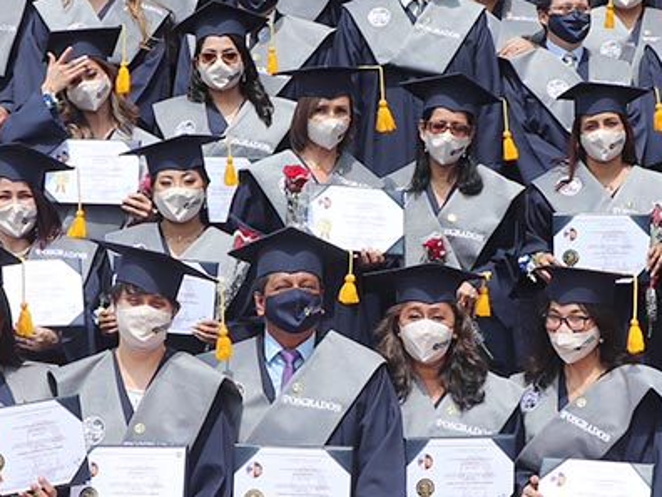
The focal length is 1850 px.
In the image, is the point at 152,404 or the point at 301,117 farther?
the point at 301,117

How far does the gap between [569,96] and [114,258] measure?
7.35 feet

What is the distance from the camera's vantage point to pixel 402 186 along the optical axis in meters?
7.23

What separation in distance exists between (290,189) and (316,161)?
7.7 inches

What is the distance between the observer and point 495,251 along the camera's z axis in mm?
7185

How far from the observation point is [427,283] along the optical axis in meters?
5.95

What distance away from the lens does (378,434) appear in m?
5.86

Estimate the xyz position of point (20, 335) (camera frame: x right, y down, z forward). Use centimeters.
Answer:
(-106, 30, 631)

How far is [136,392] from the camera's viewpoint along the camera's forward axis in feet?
19.1

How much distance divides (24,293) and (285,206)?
104 cm

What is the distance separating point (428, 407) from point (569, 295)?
22.8 inches

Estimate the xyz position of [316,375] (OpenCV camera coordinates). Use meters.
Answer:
(-0.05, 0.41, 5.91)

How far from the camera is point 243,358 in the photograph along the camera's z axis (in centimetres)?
605

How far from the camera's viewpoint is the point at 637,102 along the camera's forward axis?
8.21 metres

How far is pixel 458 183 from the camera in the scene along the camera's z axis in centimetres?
713

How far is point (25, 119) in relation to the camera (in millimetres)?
7323

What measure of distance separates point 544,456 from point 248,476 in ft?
3.18

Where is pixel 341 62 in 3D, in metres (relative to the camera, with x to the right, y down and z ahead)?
(0.05, -0.83, 8.37)

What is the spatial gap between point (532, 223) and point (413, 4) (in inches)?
61.1
